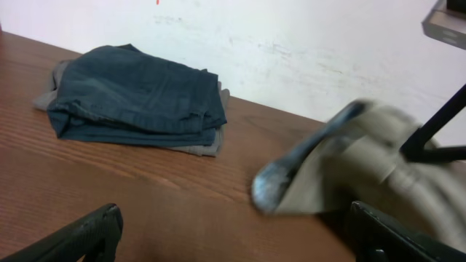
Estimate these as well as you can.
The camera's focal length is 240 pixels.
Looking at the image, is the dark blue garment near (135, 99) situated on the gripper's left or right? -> left
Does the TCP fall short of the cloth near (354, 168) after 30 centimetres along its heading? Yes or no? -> no
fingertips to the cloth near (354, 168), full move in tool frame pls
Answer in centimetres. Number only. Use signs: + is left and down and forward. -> (-13.9, 8.6, 15.6)
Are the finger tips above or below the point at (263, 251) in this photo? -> above
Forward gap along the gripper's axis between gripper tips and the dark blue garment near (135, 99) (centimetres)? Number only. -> 29.4
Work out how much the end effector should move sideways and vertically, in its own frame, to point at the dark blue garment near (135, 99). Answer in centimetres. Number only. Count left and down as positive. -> (16.1, 4.9)
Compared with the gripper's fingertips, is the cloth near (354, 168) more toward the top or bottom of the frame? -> top
